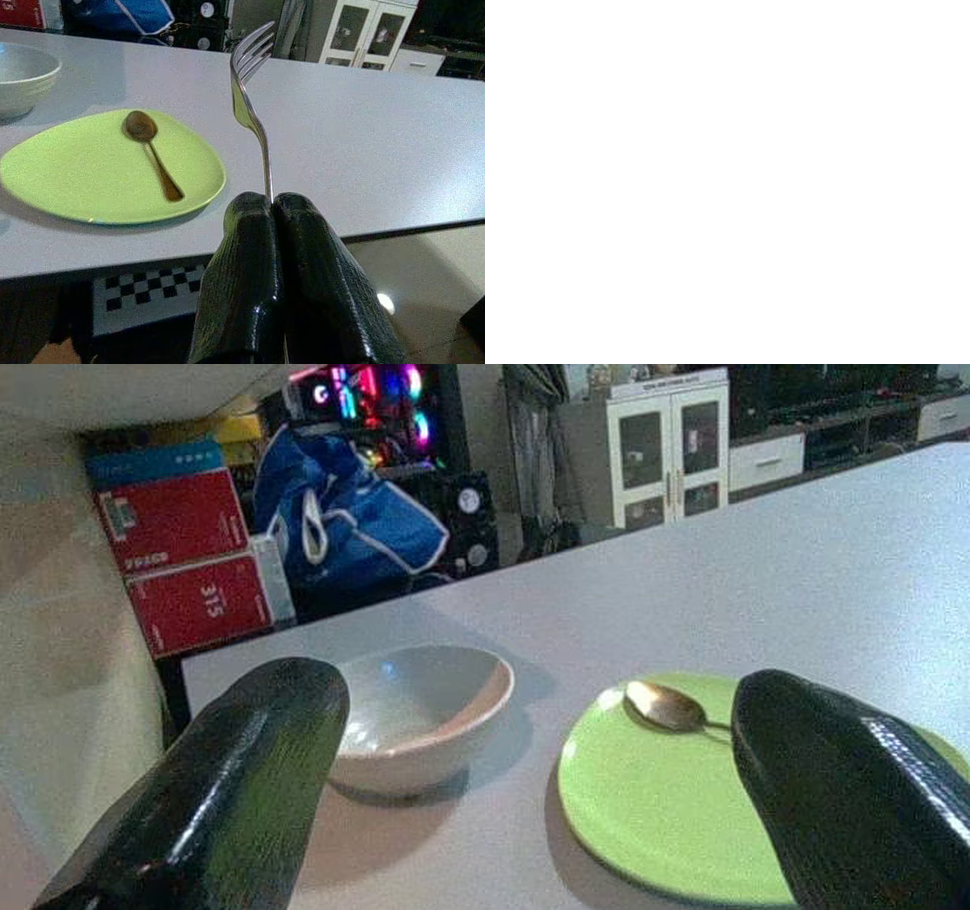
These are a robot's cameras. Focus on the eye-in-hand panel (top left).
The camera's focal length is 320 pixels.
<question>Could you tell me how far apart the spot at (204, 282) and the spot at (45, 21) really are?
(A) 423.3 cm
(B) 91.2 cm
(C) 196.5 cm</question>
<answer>(B) 91.2 cm</answer>
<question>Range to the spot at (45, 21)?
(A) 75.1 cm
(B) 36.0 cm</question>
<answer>(A) 75.1 cm</answer>
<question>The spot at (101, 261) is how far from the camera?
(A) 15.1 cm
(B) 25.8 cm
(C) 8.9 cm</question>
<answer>(B) 25.8 cm</answer>
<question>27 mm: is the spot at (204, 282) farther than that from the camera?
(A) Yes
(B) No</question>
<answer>(A) Yes</answer>
